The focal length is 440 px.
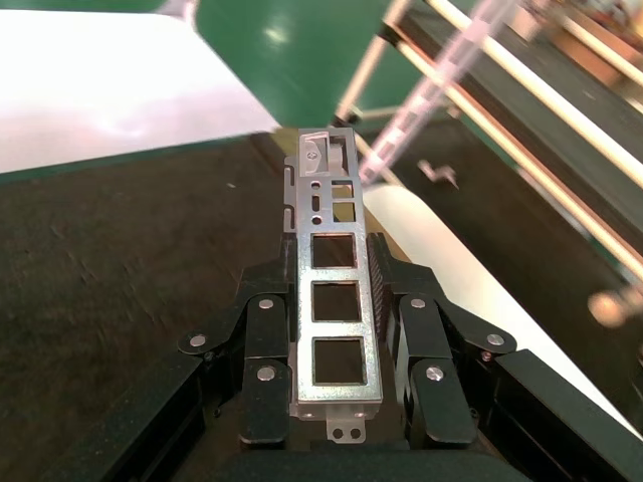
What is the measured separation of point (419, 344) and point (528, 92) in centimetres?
100.7

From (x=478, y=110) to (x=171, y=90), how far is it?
644mm

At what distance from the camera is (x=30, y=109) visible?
472mm

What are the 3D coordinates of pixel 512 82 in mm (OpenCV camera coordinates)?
(412, -341, 956)

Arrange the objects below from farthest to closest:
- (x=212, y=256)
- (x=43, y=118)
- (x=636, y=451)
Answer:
(x=43, y=118) → (x=212, y=256) → (x=636, y=451)

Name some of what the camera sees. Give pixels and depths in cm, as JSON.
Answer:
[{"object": "black container", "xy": [32, 302], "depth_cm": 26.0}]

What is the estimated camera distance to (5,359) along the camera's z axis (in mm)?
236

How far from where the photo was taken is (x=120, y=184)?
0.346 metres

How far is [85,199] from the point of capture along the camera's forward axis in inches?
12.74

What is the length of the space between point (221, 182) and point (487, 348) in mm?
326

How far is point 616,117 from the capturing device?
118.6cm

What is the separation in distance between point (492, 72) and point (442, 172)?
450mm

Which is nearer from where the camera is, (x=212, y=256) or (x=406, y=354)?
(x=406, y=354)

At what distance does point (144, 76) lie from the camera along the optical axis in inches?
23.09

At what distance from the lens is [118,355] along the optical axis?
0.265 m

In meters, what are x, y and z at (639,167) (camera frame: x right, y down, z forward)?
(0.545, -0.127, 0.764)

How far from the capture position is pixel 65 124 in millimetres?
485
